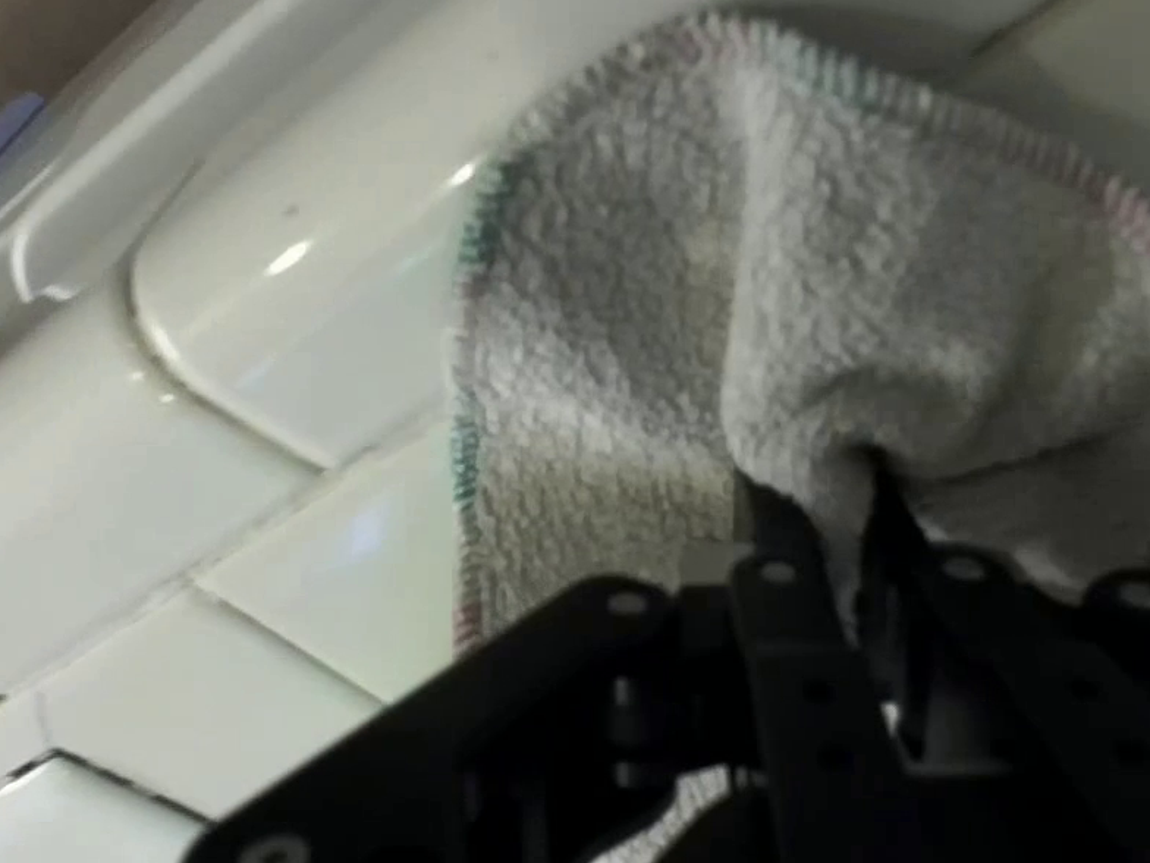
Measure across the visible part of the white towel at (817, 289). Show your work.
True span ≈ 6.8 cm
Edges: (792, 31), (844, 550)
Apparent span = √((844 − 792)² + (550 − 31)²) = 522 px
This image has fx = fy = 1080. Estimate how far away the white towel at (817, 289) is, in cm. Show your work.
Depth = focal length × true span ÷ apparent span = 1080 × 6.8 ÷ 522 = 14.1 cm
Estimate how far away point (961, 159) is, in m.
0.132
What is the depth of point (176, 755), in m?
0.220
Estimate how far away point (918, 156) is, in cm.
13.1
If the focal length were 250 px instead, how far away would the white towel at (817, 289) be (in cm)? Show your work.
Depth = focal length × true span ÷ apparent span = 250 × 6.8 ÷ 522 = 3.3 cm
